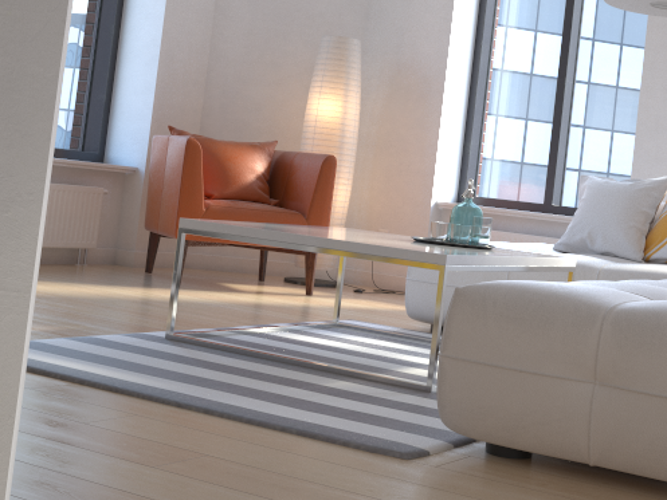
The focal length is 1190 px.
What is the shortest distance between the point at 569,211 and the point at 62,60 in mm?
6307

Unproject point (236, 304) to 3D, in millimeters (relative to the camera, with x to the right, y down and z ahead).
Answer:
(-458, 260, 5839)

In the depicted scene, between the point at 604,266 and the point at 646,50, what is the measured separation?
7.26 feet

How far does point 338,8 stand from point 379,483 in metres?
5.59

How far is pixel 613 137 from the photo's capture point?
24.1 ft

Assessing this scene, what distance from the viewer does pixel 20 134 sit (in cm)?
124

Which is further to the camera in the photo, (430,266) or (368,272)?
(368,272)

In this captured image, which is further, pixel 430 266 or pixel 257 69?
pixel 257 69

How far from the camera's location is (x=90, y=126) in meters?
7.49

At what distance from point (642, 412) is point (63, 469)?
1.24m

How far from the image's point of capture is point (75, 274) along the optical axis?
6.54 meters

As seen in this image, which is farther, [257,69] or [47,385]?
[257,69]

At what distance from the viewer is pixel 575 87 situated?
7.49 m

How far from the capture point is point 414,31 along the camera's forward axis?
25.0 feet

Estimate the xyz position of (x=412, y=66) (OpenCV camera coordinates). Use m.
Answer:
(0.51, -1.19, 7.62)

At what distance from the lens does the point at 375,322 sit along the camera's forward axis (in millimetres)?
5705

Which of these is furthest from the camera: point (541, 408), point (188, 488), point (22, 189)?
point (541, 408)

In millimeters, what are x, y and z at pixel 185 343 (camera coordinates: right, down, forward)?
(-510, 324, 4277)

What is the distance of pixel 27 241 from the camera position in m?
1.27

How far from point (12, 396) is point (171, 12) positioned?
626 cm

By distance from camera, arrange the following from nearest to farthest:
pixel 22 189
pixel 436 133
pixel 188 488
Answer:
1. pixel 22 189
2. pixel 188 488
3. pixel 436 133

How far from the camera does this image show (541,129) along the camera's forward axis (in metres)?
7.61

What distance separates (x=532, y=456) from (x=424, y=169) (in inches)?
183
